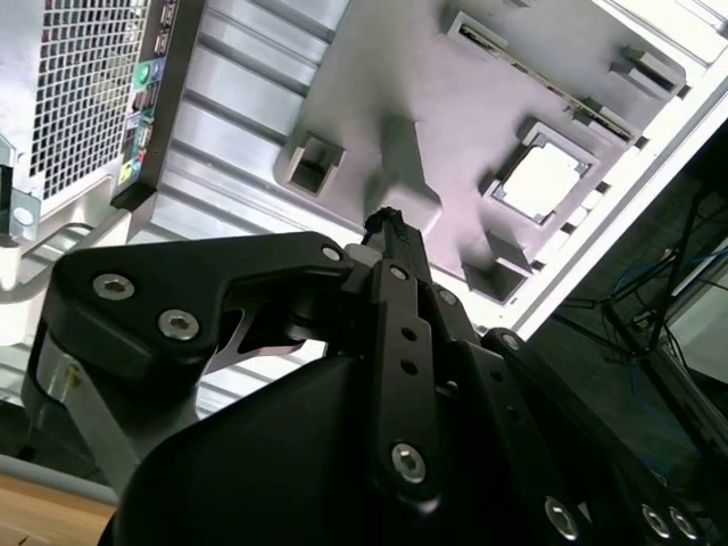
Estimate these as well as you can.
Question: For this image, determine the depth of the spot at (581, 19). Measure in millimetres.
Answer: 281

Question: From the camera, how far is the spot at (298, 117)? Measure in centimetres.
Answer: 32.2

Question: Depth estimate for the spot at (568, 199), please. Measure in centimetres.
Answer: 34.3

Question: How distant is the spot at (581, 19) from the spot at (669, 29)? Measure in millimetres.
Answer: 59

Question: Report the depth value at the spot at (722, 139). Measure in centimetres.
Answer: 109.5

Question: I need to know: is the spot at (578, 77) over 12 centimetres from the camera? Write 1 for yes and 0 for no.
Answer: 1

